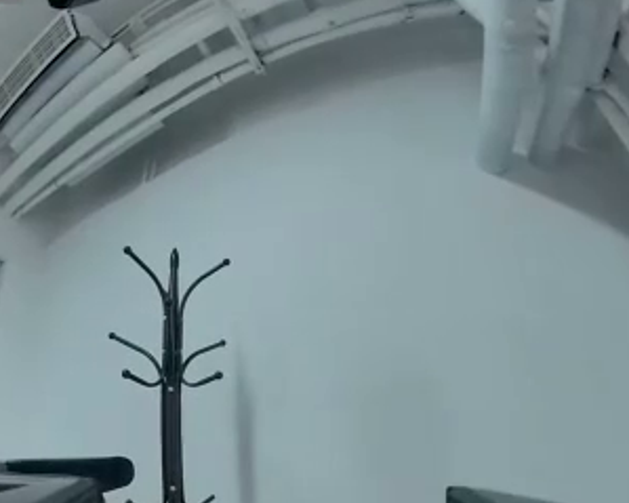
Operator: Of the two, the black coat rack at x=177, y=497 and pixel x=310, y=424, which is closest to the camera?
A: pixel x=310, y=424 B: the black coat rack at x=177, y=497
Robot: B
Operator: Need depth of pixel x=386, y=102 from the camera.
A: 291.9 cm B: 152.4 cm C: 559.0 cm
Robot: B
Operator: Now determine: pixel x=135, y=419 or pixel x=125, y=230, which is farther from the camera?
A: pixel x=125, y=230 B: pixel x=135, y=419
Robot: A
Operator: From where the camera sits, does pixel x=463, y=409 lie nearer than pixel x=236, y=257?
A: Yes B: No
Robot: A
